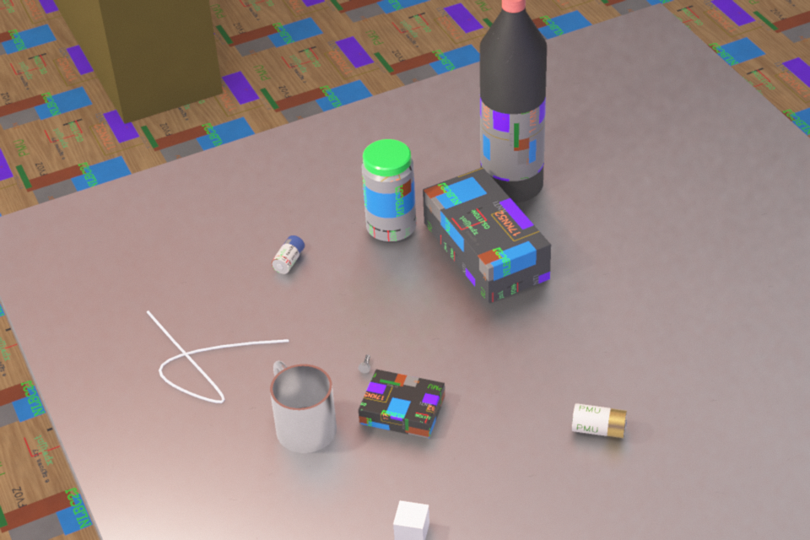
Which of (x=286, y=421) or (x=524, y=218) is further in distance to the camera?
(x=524, y=218)

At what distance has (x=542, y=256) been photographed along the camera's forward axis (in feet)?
6.558

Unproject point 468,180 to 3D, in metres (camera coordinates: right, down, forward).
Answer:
(0.086, -0.120, 2.089)

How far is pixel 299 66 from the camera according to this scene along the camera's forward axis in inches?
153.02

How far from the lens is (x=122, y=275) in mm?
2074

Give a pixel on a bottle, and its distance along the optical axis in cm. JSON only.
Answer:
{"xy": [513, 102], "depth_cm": 202.8}

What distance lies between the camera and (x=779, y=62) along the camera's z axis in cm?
381.6

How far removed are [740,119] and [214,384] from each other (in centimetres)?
87.9

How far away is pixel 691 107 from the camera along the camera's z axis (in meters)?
2.287

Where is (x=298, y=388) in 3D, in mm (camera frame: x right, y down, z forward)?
(-128, 142, 1862)

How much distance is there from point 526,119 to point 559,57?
1.216 feet

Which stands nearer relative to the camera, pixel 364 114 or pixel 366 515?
pixel 366 515

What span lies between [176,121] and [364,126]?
1546 millimetres

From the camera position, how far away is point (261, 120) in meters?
3.733

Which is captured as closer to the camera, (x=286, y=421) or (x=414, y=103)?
(x=286, y=421)

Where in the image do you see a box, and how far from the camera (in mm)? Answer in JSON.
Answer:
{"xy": [487, 234], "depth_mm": 2009}

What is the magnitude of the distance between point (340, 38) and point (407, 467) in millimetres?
2310

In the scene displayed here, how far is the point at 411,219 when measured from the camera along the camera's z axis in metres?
2.086

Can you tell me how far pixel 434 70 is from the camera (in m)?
3.851
